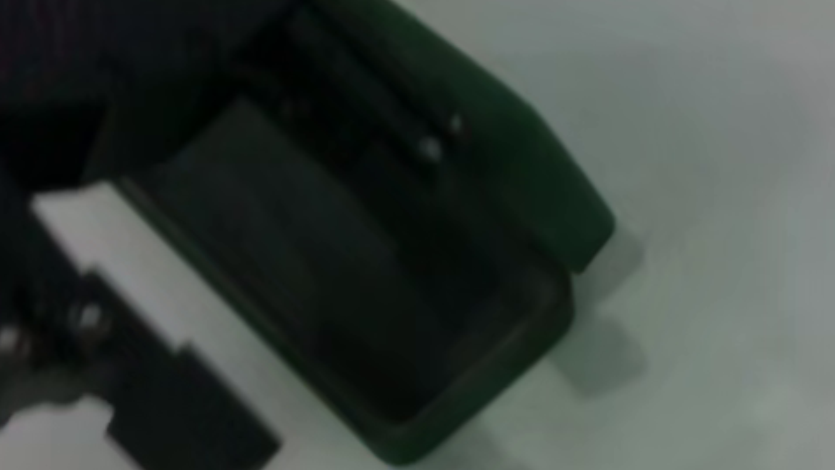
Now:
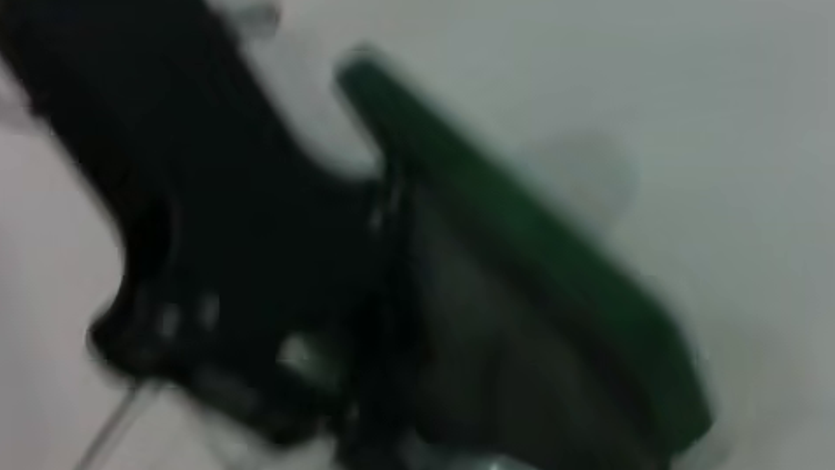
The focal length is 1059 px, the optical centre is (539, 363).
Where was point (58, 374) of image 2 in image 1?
out of view
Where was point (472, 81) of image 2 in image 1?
out of view
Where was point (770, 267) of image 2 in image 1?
out of view
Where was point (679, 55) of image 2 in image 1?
out of view
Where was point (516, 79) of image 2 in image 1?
out of view
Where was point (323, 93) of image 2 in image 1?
out of view
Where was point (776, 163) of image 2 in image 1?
out of view
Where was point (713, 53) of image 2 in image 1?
out of view
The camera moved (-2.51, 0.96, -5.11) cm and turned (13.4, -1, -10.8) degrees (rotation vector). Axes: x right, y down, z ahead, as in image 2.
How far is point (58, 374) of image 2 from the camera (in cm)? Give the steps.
Same point in image 1: out of view, so can't triangulate
Estimated depth ≈ 36.9 cm
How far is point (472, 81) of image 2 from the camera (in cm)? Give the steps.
Same point in image 1: out of view, so can't triangulate
Estimated depth ≈ 49.0 cm
